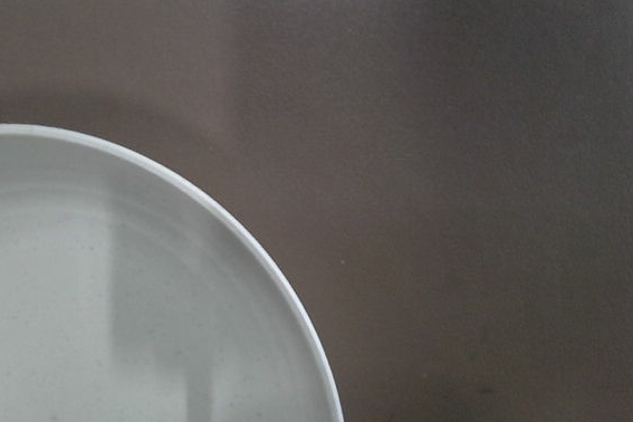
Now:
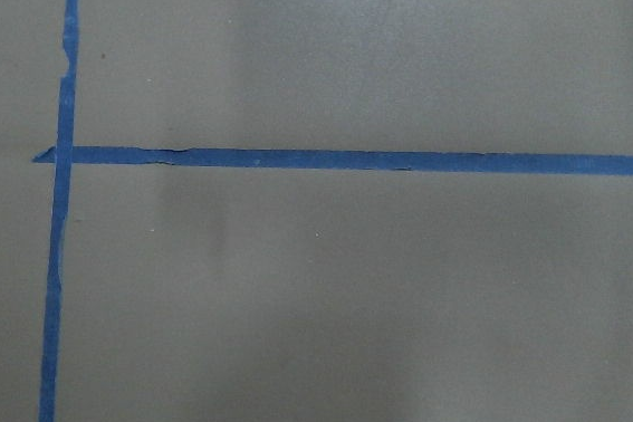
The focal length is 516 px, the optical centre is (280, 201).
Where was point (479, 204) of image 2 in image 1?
[166, 33]
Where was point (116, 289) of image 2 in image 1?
out of view
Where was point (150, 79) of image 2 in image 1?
out of view
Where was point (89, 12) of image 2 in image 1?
out of view
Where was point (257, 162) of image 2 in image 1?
out of view
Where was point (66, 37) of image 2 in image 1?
out of view
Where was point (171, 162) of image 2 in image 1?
out of view
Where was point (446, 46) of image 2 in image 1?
out of view
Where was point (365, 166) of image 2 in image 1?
out of view
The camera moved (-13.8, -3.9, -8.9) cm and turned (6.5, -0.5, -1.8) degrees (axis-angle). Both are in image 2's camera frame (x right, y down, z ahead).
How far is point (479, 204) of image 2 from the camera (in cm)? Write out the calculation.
In image 1: (166, 33)
Lens distortion: small
Corrected for the turn = (166, 33) rotated by (-6.5, 0.5, 1.8) degrees = (178, 93)
Parallax in x = 178 - 479 = -301 px
Pixels from centre = 178 - 280 = -102 px
Depth = (focal length * move right - pixels from centre * move ahead) / parallax = (516 * (-13.8) - (-102) * (-8.9)) / (-301) = (-7120.8 - 907.8) / (-301) = -8028.6 / (-301) = 26.7 cm
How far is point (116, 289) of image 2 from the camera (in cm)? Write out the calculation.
In image 1: out of view, so can't triangulate
Depth by eye ≈ 29.1 cm
